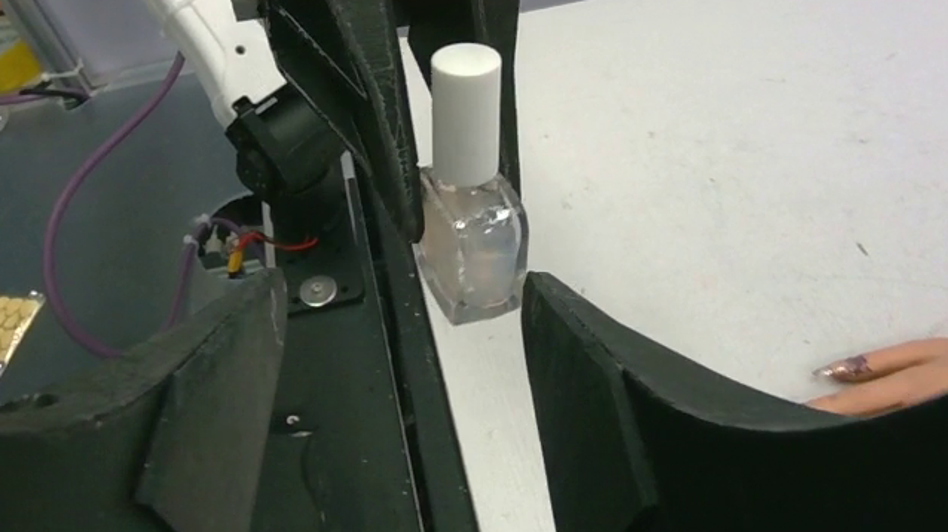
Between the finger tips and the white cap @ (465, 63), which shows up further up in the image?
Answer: the white cap @ (465, 63)
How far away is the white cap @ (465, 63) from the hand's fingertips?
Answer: 2.0 inches
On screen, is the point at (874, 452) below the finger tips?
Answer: yes
